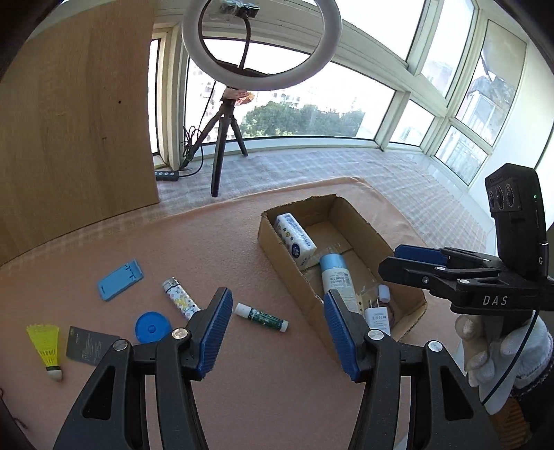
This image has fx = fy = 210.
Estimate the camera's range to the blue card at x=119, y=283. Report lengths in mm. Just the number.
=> 243
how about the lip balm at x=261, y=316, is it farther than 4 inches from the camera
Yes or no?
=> yes
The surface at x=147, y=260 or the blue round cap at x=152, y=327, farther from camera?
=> surface at x=147, y=260
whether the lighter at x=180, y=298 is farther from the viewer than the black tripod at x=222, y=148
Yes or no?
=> no
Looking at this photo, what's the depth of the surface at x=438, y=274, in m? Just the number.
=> 0.112
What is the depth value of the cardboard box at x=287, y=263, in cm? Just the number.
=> 28.1
